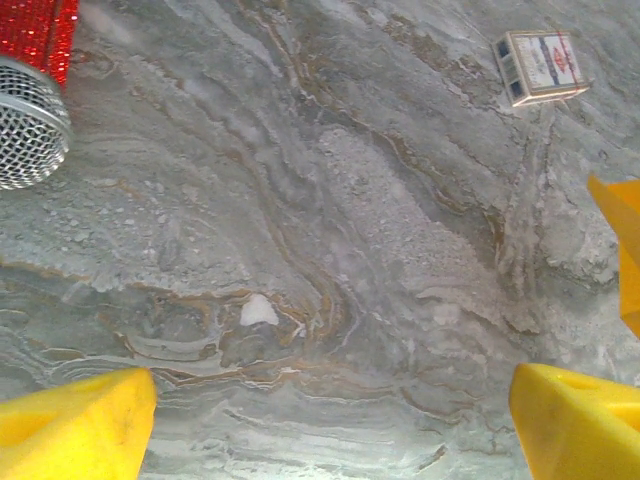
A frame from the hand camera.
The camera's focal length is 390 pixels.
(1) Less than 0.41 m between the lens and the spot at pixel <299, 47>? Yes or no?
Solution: Yes
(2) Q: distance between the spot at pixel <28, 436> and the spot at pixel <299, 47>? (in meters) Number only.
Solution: 0.255
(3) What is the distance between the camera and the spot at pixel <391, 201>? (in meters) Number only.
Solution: 0.271
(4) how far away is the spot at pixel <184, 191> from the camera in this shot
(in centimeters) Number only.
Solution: 21.5
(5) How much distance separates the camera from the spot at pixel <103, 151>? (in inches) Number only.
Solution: 7.9
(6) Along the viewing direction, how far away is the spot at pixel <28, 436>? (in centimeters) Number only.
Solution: 7.2
